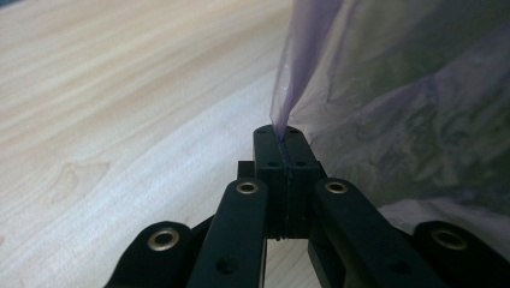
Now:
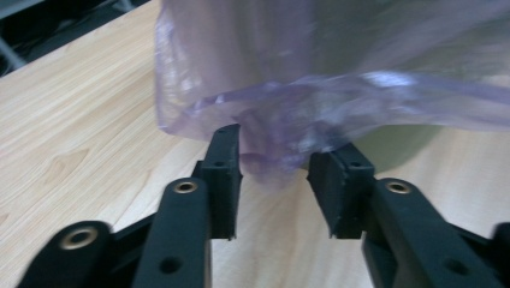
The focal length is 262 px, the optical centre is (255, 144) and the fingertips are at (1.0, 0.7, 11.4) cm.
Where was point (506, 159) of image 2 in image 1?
out of view
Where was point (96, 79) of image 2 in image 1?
[125, 50]
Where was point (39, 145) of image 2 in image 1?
[46, 139]
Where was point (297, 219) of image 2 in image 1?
out of view
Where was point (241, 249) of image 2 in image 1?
out of view
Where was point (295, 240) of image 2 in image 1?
out of view
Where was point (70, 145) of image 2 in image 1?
[87, 150]
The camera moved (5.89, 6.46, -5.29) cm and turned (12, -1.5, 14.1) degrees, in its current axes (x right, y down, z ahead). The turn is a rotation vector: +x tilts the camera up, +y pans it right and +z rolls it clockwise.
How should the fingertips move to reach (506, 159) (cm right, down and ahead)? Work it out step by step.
Same point in image 1: out of view, so can't triangulate
Depth ~ 18.1 cm
Right of the camera ~ 17.6 cm
Down from the camera ~ 1.0 cm
From the fingertips = (right, down, depth) - fingertips = (17.6, 1.0, 18.1) - (1.0, 0.7, 11.4) = (16.6, 0.3, 6.7) cm
If I closed now, would that point be between the fingertips? no
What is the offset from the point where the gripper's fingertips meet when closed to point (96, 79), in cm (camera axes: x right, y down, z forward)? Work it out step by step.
Same point in image 1: (125, 50)
Lens distortion: small
Without the rotation = (125, 50) rotated by (-12, 1.5, -14.1) degrees = (127, 140)
Parallax in y = 140 - 79 = 61 px
Pixels from centre = 140 - 144 = -4 px
Depth = (focal length * move down - pixels from centre * move ahead) / parallax = (262 * 6.46 - (-4) * (-5.29)) / 61 = (1692.52 - 21.16) / 61 = 1671.36 / 61 = 27.4 cm
Right of the camera = (x - centre x) * depth / focal length = (96 - 255) * 27.4 / 262 = -16.6 cm
Down from the camera = (y - centre y) * depth / focal length = (79 - 144) * 27.4 / 262 = -6.8 cm
From the fingertips = (right, down, depth) - fingertips = (-16.6, -6.8, 27.4) - (1.0, 0.7, 11.4) = (-17.6, -7.5, 16.0) cm
If I closed now, would that point be between the fingertips? no
